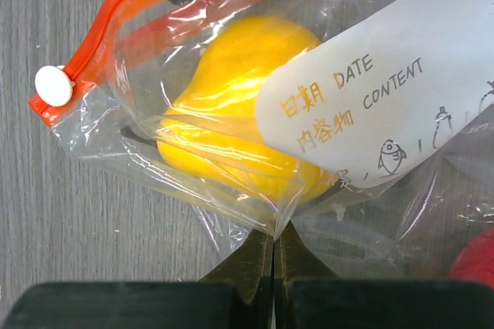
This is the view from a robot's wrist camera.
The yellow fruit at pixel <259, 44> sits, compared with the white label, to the left in the photo.
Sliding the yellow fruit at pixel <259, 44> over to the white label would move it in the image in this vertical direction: down.
